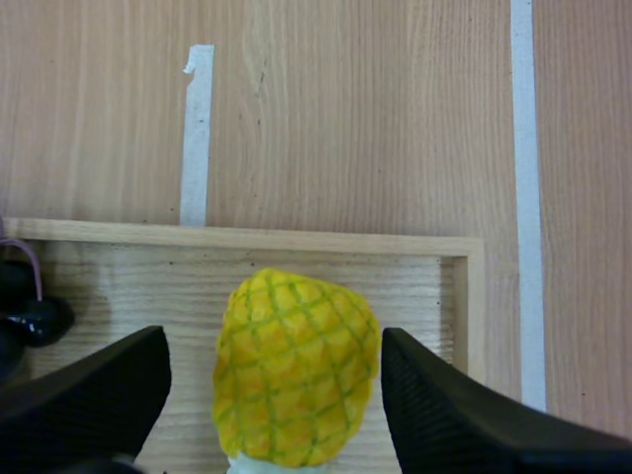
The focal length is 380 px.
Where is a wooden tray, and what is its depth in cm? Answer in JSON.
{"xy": [128, 276], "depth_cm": 16.8}
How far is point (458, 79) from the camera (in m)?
0.192
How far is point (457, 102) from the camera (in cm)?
19.1
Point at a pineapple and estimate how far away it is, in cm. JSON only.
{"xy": [297, 364], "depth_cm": 11.3}
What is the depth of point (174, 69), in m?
0.186
